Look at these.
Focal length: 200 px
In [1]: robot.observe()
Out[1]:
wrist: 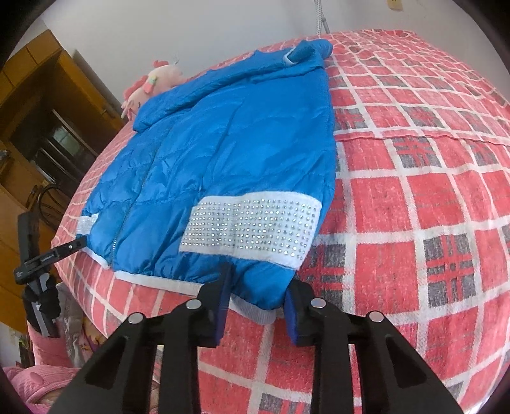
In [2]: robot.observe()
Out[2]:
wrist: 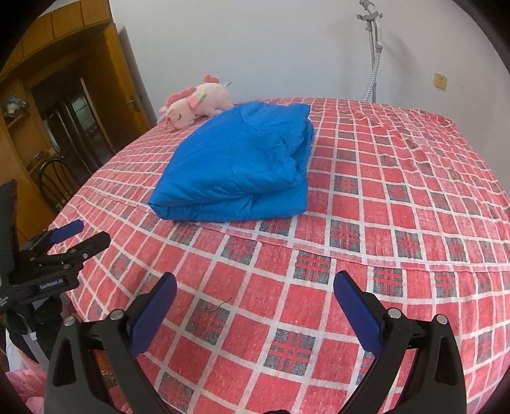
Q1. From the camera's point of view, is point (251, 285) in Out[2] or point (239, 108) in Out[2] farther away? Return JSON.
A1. {"answer": "point (239, 108) in Out[2]"}

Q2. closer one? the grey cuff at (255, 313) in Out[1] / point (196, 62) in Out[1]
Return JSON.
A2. {"answer": "grey cuff at (255, 313) in Out[1]"}

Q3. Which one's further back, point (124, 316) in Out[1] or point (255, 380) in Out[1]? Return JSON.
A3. {"answer": "point (124, 316) in Out[1]"}

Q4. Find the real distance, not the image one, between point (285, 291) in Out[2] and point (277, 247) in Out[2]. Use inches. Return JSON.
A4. {"answer_in": 2.3}

